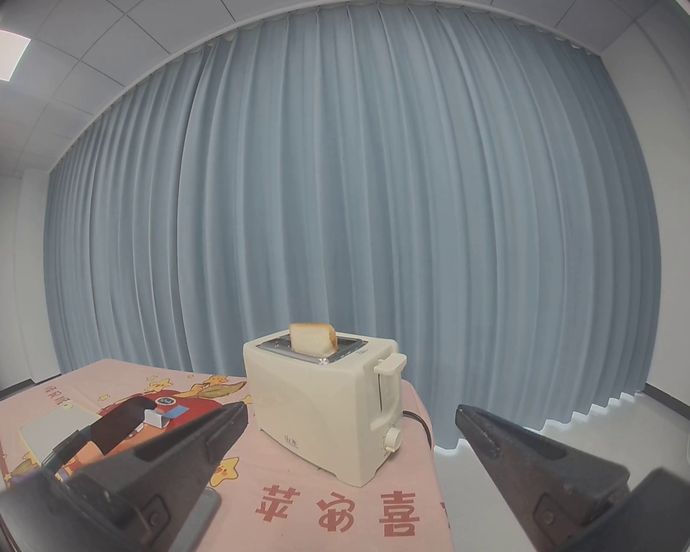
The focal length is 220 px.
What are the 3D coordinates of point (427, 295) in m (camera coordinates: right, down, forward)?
(0.344, 0.078, 0.890)

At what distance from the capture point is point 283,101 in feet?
3.136

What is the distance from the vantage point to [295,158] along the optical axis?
3.230 feet

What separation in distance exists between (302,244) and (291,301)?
0.836ft

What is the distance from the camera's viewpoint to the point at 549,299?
2.739 ft

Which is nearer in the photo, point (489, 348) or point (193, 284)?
point (489, 348)

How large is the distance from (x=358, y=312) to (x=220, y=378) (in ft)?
1.954

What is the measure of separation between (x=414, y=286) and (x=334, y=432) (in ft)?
2.450

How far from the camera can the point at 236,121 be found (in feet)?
3.416

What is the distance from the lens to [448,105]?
2.510 feet

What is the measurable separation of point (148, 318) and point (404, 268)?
153.4 centimetres

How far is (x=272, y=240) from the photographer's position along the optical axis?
38.79 inches

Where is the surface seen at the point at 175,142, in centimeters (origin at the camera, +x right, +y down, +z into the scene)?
(-102.0, -82.5, 105.9)

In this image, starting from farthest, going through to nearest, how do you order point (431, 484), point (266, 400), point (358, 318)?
point (358, 318), point (266, 400), point (431, 484)

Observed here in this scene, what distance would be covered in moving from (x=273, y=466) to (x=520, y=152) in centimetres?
143.1

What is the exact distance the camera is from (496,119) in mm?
849

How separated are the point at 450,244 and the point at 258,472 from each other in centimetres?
90.8

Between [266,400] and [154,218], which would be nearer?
[266,400]

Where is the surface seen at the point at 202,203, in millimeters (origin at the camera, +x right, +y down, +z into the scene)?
(-770, -402, 1077)

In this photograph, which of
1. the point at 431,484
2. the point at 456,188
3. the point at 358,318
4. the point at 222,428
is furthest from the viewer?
the point at 358,318

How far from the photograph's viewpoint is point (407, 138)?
2.670 ft

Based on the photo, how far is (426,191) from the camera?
2.796 feet

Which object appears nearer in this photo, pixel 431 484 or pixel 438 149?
pixel 431 484
